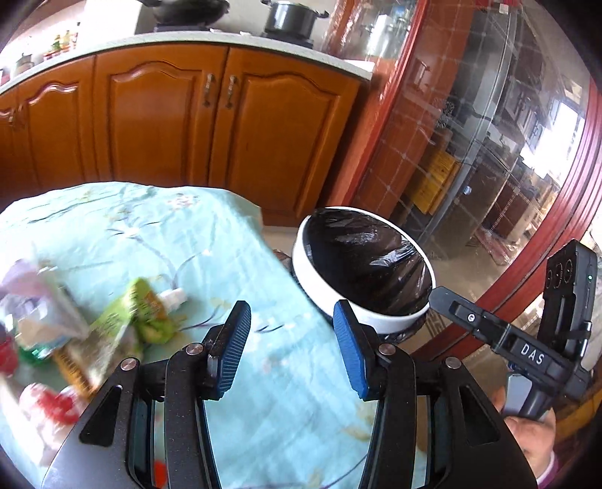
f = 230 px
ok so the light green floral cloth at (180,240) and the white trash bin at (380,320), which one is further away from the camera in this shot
The light green floral cloth
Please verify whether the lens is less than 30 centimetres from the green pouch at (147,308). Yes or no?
Yes
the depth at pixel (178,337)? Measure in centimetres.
17.8 centimetres
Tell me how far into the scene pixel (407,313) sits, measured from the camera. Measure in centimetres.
28.8 centimetres
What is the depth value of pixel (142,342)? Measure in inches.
6.0 inches
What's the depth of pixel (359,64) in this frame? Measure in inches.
24.4 inches
